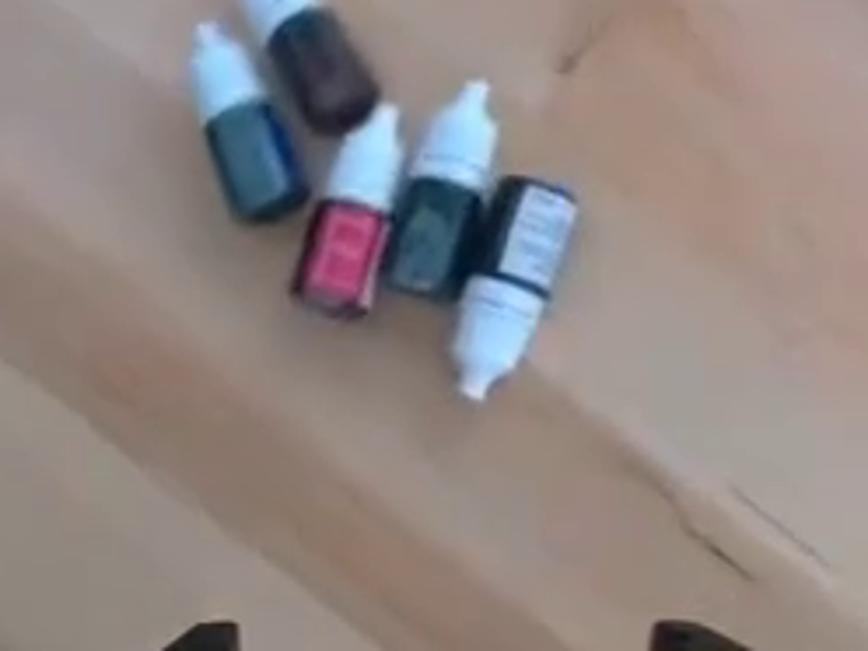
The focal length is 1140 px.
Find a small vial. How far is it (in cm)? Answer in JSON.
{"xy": [348, 232], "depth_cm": 25.1}
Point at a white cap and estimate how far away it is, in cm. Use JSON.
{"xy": [456, 148], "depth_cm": 24.9}
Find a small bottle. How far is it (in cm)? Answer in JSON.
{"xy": [316, 61], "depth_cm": 25.6}
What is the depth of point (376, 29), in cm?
27.0
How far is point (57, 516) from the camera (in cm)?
28.3
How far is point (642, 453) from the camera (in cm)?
25.2
